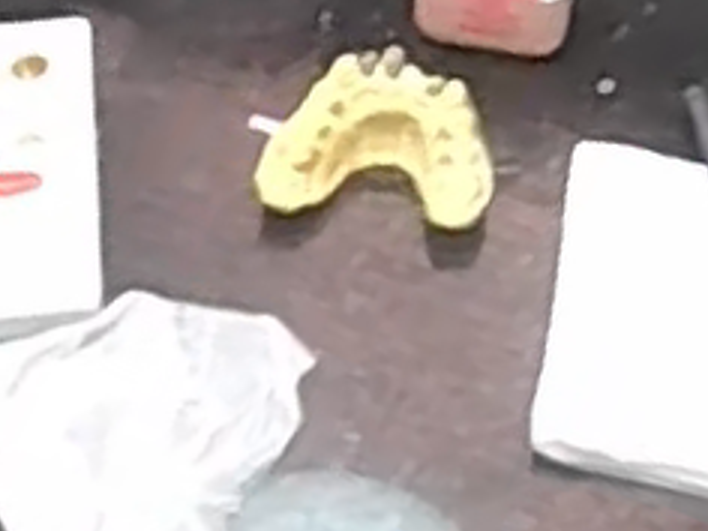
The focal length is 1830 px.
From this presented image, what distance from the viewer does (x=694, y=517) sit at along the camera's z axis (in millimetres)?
408

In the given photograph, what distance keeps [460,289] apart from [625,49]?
0.092 m

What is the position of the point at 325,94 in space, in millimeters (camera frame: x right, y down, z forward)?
(-7, -42, 454)

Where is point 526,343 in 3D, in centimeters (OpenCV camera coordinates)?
(4.1, 1.8, 43.3)

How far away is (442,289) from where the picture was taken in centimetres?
44.7

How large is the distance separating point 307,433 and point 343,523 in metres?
0.024

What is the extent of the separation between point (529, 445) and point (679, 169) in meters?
0.088

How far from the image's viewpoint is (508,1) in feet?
1.543

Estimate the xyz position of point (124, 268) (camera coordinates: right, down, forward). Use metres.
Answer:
(-0.055, 0.001, 0.443)

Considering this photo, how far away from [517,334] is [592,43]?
0.324ft

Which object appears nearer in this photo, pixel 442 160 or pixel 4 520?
pixel 4 520

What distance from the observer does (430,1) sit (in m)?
0.481

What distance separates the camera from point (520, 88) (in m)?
0.486

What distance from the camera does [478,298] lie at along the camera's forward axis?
444mm

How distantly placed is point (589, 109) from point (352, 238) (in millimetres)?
76

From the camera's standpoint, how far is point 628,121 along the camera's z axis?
479mm

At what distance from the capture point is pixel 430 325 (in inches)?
17.29

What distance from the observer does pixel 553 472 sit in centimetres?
41.5

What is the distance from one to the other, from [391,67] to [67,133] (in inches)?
3.28
